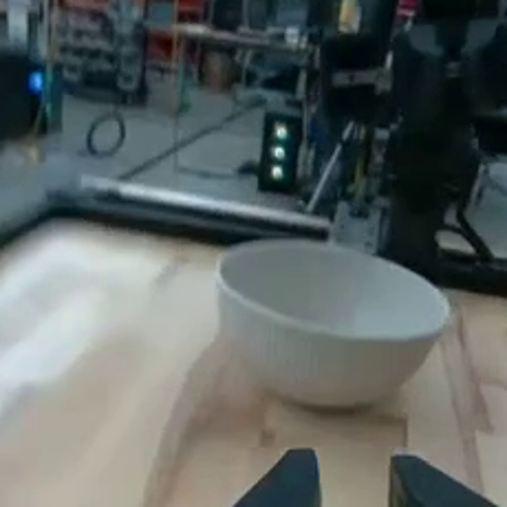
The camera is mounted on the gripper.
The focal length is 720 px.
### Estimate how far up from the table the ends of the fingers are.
The drop is 6.5 inches.

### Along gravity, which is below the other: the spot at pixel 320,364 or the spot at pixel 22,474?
The spot at pixel 22,474 is lower.

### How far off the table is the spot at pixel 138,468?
Its height is 0.0 inches.

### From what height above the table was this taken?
It's 9.1 inches up.

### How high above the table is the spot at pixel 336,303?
It's 1.5 inches up.

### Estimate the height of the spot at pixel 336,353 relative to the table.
It's 2.4 inches up.

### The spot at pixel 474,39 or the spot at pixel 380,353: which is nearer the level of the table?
The spot at pixel 380,353 is lower.

